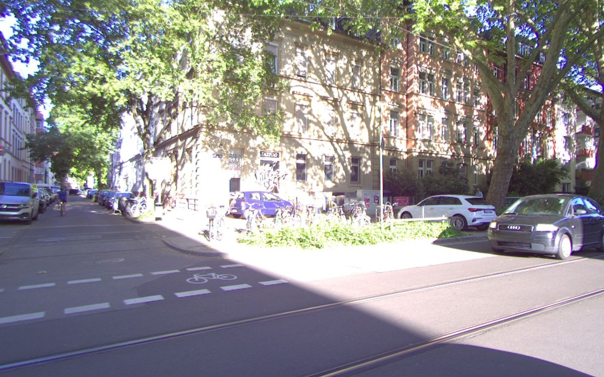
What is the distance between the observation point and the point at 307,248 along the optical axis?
33.2 feet

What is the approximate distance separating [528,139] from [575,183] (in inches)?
516

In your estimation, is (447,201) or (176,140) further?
(176,140)

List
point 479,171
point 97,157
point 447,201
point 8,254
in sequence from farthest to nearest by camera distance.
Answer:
point 97,157, point 479,171, point 447,201, point 8,254

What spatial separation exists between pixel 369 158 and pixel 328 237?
60.8 ft

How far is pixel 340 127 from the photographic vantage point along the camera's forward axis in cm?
2679

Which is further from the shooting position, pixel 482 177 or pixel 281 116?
pixel 482 177

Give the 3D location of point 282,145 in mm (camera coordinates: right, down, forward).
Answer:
(-1282, -2723, 23966)

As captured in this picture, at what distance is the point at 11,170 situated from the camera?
3870 centimetres

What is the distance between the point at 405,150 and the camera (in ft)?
99.5

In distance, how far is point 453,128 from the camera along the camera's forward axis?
33121mm

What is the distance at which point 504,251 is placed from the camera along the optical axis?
9.70m

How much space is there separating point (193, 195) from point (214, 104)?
6.14 metres

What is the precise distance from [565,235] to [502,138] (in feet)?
28.4

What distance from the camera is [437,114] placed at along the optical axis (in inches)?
1258

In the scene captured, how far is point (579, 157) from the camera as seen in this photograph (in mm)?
49292

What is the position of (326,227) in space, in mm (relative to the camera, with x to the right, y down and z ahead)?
(727, 1124, 11017)

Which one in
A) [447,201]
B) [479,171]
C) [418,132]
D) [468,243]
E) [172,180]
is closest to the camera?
[468,243]

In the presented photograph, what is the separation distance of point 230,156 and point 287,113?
5.00 metres

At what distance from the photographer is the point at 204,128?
68.8 feet

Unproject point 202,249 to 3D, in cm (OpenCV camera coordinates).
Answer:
(-269, 159, 968)

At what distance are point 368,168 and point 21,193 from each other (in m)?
21.9

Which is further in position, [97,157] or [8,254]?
[97,157]
